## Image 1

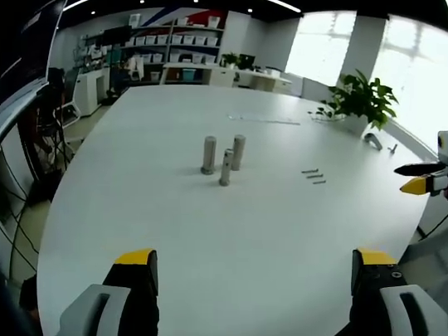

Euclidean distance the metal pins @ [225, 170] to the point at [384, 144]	1155 millimeters
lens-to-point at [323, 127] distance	682 millimeters
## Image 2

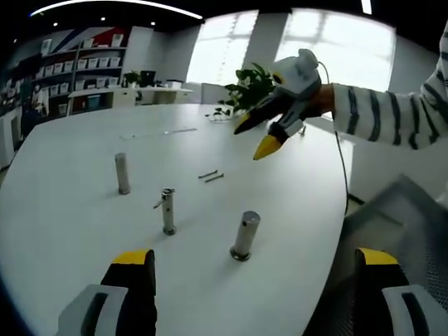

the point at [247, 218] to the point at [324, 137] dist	1314 millimeters
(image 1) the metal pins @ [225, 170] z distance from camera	275 millimeters
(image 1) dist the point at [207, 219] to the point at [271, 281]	116 millimeters
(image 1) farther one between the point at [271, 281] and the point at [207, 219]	the point at [207, 219]
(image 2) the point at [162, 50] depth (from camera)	4449 millimeters
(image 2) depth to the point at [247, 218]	172 millimeters
